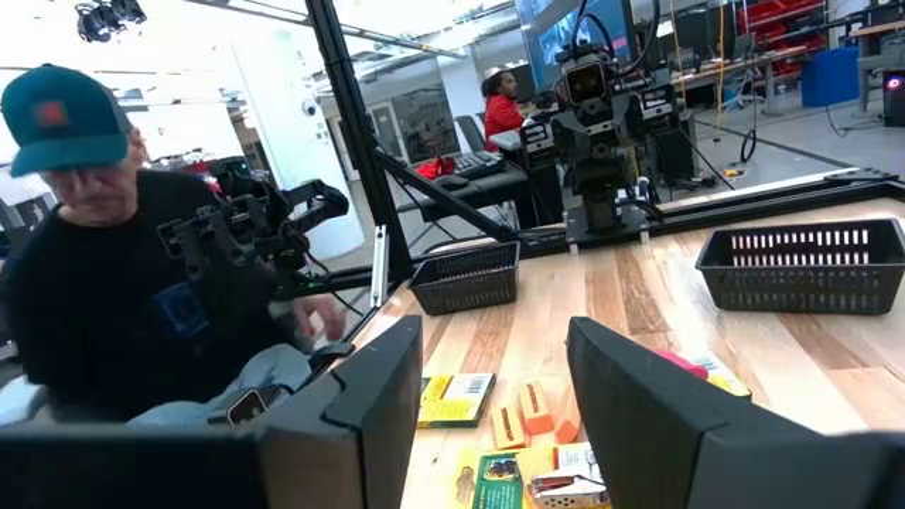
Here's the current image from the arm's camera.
Input: Which way and how far, horizontally and vertically, to line the fingers up with the orange eraser near (x=535, y=410), in mm? No need to be exact. Just the number. Count right and down as positive.
Output: (58, 205)
Input: Teleop check — nudging the hand 100 mm forward, would it still be short of the orange eraser near (x=535, y=410)? Yes or no?
Output: Yes.
